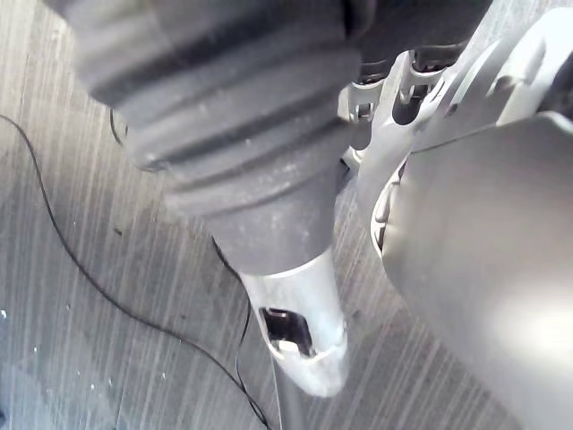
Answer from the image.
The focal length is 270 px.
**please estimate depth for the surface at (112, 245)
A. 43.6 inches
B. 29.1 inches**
B

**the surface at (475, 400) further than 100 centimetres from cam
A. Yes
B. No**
B

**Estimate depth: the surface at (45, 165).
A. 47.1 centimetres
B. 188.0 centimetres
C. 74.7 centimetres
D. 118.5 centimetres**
C

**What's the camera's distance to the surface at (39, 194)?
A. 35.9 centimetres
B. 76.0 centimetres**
B

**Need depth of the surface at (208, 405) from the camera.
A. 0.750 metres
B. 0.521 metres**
A

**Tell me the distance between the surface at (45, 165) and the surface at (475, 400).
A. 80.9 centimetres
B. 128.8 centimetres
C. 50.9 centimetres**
B

